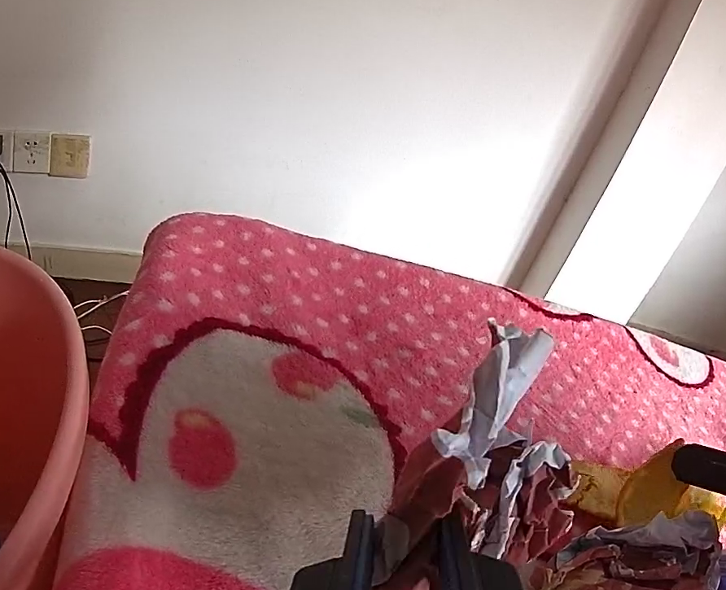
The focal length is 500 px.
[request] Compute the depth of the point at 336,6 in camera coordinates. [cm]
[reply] Maybe 77.2 cm.
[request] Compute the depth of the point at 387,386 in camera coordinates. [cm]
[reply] Maybe 23.9 cm.
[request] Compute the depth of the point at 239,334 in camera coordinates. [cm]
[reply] Maybe 23.0 cm.
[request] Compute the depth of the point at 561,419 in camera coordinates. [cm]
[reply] Maybe 25.8 cm.
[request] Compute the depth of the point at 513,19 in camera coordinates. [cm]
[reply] Maybe 80.7 cm.
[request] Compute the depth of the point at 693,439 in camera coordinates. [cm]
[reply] Maybe 28.7 cm.
